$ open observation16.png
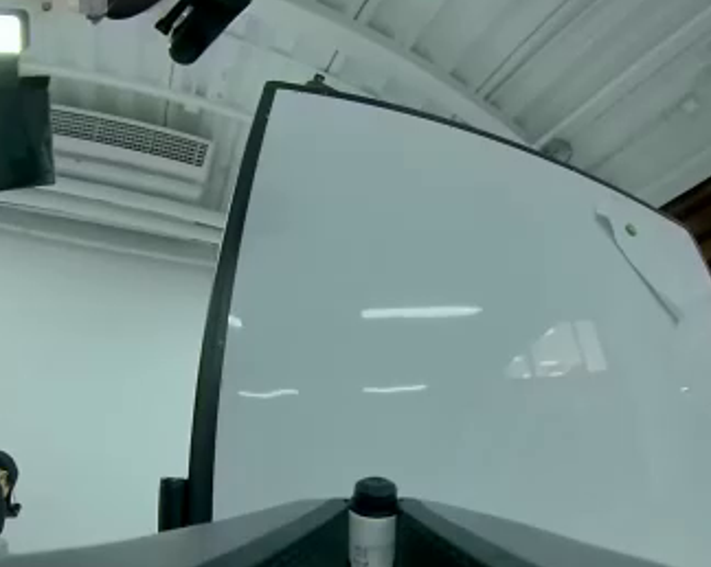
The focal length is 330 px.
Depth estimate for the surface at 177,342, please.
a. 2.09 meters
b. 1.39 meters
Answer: a. 2.09 meters
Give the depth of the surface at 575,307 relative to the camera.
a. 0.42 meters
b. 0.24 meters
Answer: a. 0.42 meters
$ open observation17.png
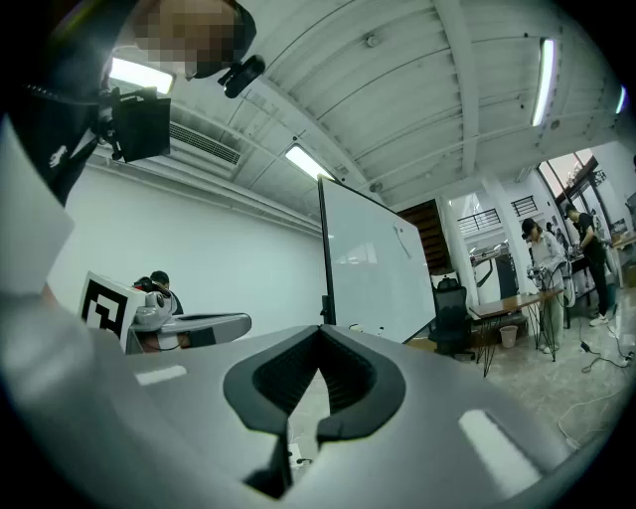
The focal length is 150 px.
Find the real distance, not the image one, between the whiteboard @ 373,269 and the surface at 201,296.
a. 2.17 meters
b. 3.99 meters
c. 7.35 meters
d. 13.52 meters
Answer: a. 2.17 meters
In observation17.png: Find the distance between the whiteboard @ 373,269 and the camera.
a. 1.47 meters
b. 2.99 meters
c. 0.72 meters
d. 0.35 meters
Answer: c. 0.72 meters
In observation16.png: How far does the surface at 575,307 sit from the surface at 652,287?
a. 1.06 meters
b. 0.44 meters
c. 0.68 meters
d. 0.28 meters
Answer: d. 0.28 meters
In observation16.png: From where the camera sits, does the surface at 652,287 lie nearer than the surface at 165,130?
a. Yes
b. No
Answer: a. Yes
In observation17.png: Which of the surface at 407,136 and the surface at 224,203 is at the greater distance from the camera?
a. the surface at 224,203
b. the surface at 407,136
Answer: a. the surface at 224,203
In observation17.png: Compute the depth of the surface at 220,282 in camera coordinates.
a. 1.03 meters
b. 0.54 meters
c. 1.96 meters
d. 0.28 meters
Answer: c. 1.96 meters
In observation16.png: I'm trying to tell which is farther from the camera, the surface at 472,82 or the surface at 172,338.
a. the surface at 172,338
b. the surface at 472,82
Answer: a. the surface at 172,338
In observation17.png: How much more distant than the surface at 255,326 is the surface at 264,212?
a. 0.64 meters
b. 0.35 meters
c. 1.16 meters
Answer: a. 0.64 meters
